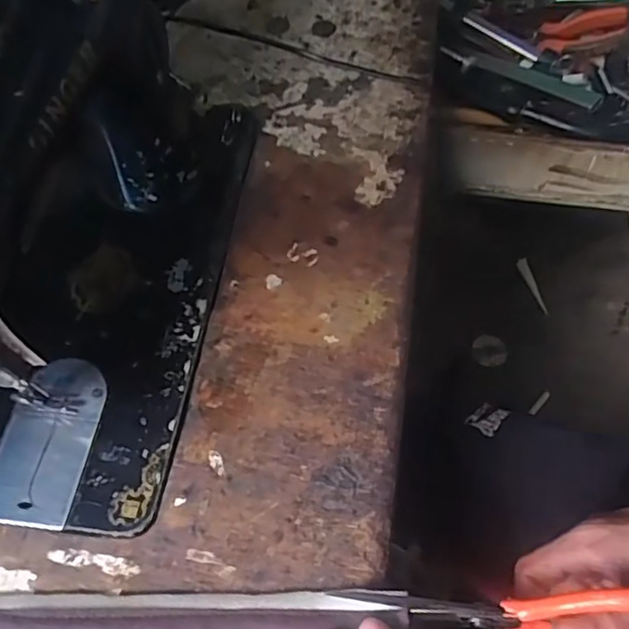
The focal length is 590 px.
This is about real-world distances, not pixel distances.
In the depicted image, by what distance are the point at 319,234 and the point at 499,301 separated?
2.801ft

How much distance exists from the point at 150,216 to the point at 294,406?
21.0 cm

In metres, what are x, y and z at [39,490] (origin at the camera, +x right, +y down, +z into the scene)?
(-0.181, 0.117, 0.400)

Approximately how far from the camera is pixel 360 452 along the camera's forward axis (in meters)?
0.39

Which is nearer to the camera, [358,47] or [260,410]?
[260,410]

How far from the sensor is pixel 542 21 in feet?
2.26

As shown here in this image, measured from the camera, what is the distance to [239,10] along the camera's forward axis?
604 millimetres

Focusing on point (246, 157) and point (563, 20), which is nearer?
point (246, 157)

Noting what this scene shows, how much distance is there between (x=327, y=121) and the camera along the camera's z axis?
0.53 m

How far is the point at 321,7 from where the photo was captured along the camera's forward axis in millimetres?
601

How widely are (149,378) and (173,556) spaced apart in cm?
12.5

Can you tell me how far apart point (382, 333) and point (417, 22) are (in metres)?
0.34

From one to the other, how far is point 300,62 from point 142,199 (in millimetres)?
200

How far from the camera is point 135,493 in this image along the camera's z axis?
1.288 ft

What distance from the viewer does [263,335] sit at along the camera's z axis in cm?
43.9

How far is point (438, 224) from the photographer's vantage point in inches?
48.17

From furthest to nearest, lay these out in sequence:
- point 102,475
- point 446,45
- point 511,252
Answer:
point 511,252
point 446,45
point 102,475

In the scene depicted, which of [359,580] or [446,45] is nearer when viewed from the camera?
[359,580]

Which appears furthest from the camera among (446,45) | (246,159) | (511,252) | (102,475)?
(511,252)

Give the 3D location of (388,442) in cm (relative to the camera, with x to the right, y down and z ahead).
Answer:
(5.1, 8.5, 39.0)

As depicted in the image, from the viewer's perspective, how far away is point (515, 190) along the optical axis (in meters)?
0.65

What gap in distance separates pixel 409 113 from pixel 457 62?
188 millimetres

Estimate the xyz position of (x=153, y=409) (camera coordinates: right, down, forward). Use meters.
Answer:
(-0.111, 0.067, 0.420)
